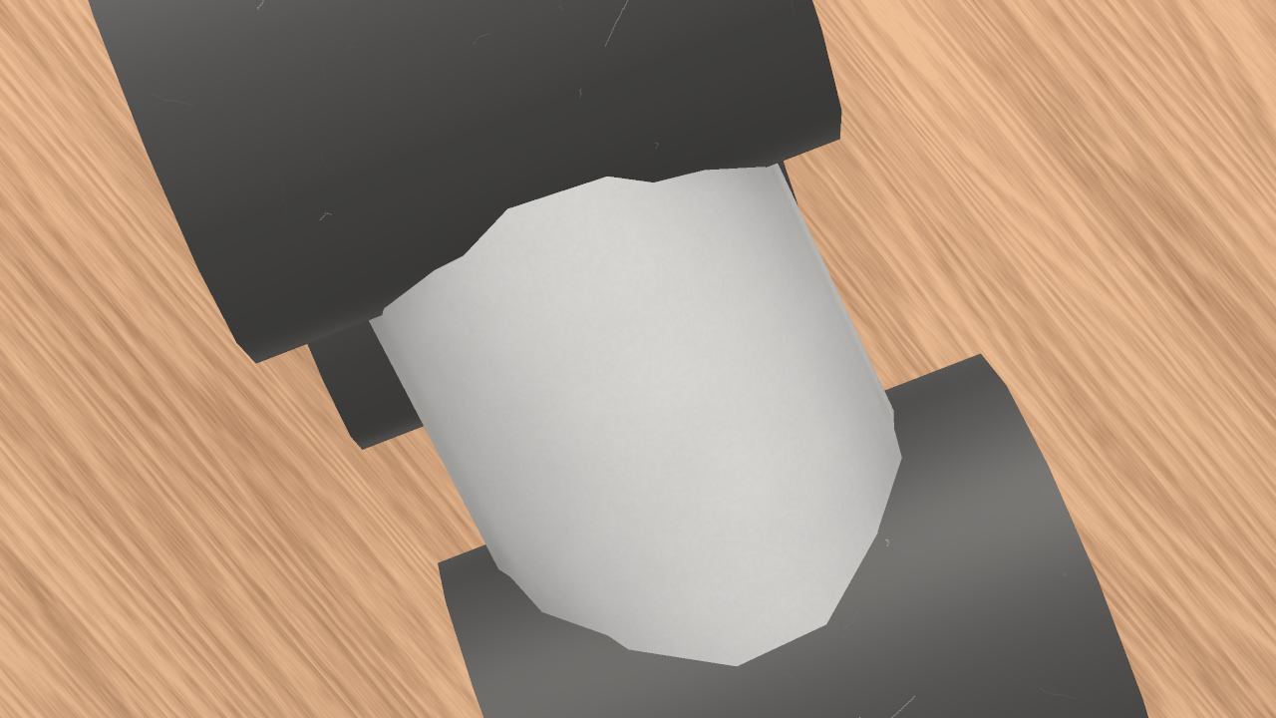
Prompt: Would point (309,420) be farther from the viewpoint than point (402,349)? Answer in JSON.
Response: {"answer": true}

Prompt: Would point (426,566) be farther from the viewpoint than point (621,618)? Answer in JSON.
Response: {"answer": true}

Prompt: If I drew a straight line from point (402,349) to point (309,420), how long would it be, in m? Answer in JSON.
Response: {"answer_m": 0.331}

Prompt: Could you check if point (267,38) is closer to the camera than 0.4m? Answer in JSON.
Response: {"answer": false}

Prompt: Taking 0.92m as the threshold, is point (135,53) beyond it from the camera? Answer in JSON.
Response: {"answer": false}

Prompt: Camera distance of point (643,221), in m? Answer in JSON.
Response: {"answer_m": 0.559}

